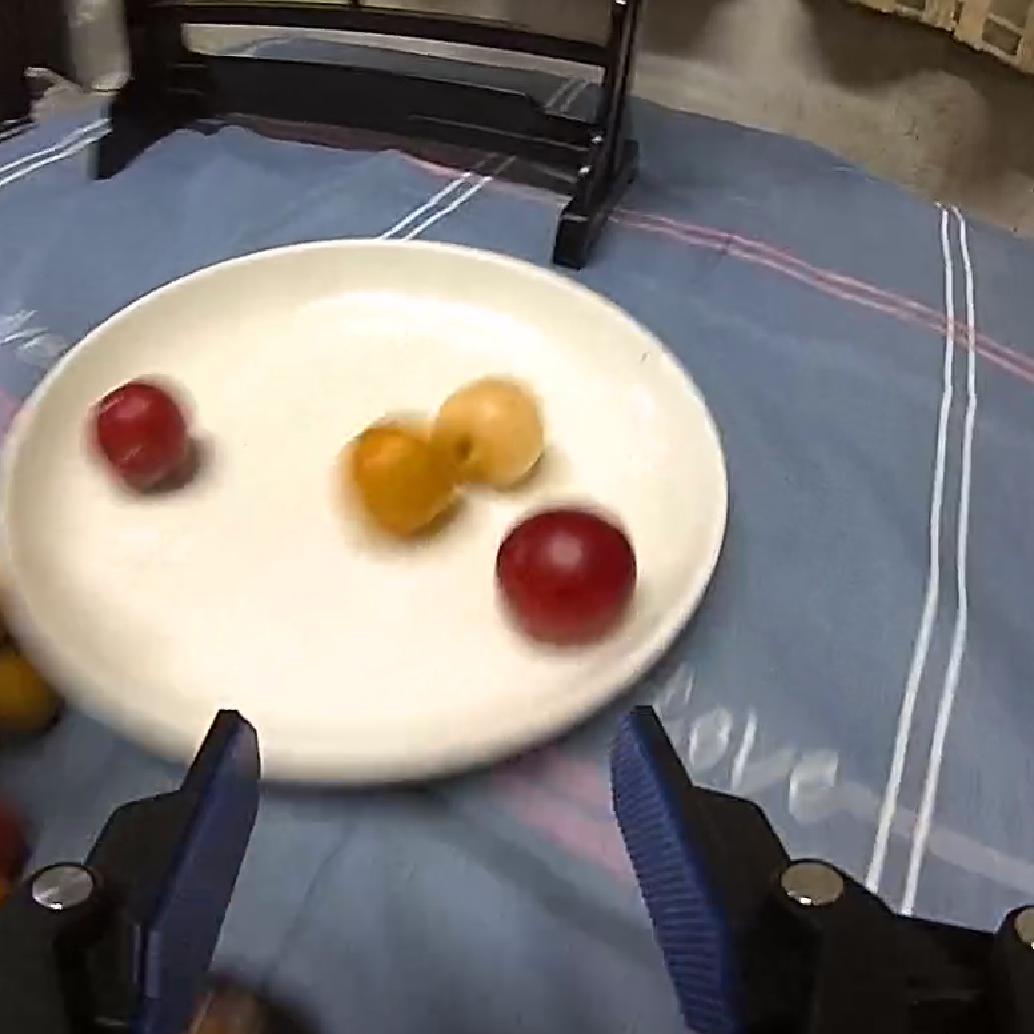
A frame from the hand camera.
In image terms, the vertical direction the black stand at <179, 85> must move to reach the yellow fruit at <489, 428> is down.
If the black stand at <179, 85> were picked up and set down at the yellow fruit at <489, 428>, it would have traveled across the image to the right.
With respect to the red fruit at <564, 566>, the black stand at <179, 85> is positioned to the left in the frame.
